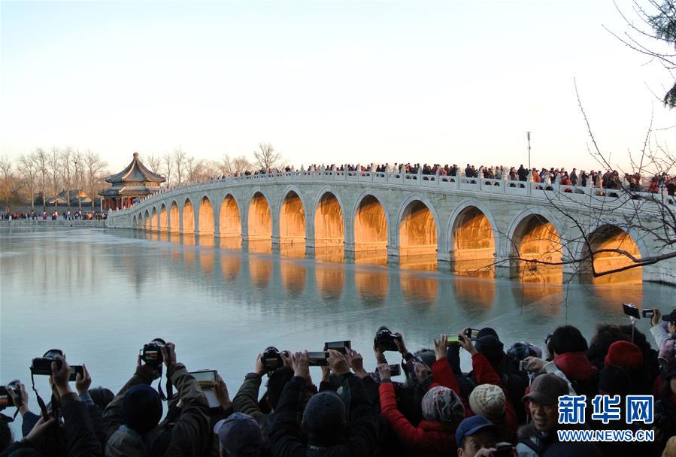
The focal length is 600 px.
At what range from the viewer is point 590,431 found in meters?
3.36

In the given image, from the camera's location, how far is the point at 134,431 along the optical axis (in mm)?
3361

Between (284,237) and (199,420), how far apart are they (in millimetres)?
34797

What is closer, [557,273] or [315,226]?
[557,273]

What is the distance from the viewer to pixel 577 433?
325 cm

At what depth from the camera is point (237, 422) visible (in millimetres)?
3027

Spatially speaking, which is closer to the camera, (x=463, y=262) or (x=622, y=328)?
(x=622, y=328)

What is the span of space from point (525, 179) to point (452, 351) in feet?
66.0

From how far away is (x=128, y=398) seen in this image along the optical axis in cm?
336

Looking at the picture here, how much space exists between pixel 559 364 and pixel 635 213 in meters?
1.82

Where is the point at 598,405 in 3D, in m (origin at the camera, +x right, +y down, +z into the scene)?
(1.61, 1.09, 3.68)

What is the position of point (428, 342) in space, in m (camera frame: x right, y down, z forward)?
(1.81, 2.27, 11.90)

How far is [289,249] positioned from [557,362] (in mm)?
30120

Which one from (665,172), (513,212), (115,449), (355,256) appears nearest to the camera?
(115,449)

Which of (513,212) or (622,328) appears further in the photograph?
(513,212)

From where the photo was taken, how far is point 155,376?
4.41m

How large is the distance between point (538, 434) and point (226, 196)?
4316 cm

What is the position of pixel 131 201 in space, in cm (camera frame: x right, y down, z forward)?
(-2577, -342, 7438)

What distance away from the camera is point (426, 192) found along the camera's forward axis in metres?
25.4

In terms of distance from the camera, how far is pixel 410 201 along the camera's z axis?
2648cm

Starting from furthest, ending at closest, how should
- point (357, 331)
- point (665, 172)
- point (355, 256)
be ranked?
point (355, 256), point (357, 331), point (665, 172)

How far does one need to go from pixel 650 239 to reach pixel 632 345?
48.0 ft

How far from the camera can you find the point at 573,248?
19.4 meters
